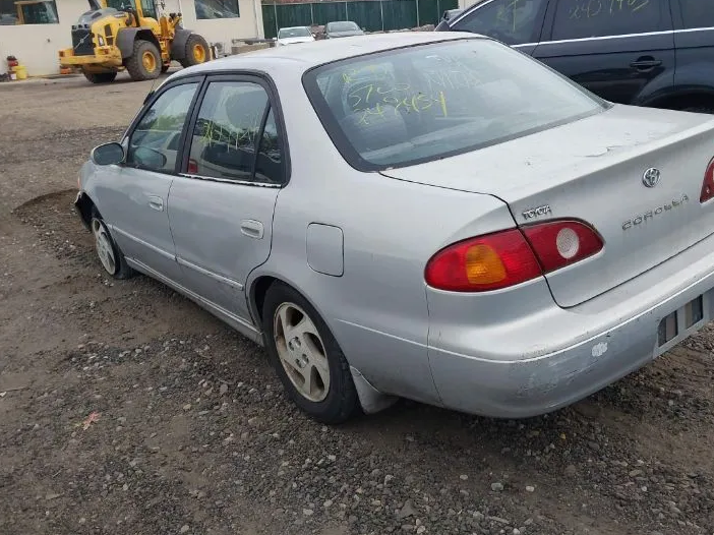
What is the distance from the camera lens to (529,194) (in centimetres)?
243

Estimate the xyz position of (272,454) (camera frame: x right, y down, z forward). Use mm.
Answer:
(-363, 799, 3213)

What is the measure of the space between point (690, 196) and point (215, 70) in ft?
7.85

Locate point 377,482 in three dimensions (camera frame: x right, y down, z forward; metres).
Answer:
(0.08, 0.84, 2.92)

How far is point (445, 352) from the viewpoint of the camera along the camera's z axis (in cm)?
247

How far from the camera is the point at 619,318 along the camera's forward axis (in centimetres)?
250

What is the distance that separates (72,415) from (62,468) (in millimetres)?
484

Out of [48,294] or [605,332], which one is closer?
[605,332]

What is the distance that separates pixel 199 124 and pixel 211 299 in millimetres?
919

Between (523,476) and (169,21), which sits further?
(169,21)

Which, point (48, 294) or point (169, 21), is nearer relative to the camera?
point (48, 294)

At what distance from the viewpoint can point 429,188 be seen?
8.52ft

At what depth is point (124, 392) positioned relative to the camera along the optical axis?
394 centimetres

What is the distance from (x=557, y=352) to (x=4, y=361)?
3448mm

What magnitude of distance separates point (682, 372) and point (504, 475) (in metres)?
1.14

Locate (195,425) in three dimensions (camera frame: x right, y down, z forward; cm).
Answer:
(-76, 74, 353)

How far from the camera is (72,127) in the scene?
13.9 meters

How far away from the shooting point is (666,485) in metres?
2.69

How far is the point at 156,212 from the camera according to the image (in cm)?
426

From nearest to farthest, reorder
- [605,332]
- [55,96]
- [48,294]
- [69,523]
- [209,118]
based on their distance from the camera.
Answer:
[605,332], [69,523], [209,118], [48,294], [55,96]

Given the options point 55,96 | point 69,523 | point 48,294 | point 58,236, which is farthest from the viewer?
point 55,96

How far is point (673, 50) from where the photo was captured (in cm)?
547

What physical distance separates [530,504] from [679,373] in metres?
1.19
